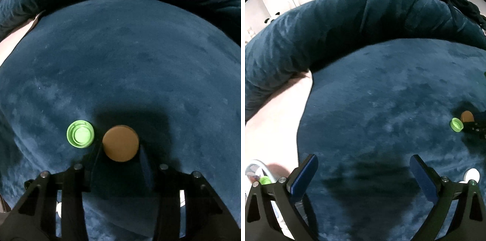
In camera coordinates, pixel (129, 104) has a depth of 13 cm.
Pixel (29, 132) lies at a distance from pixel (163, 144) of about 18 cm.
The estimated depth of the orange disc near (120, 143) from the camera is 11 cm.
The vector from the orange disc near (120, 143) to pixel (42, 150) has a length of 11 cm.
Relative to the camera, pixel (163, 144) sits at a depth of 12 cm.
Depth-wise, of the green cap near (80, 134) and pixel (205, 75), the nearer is the green cap near (80, 134).
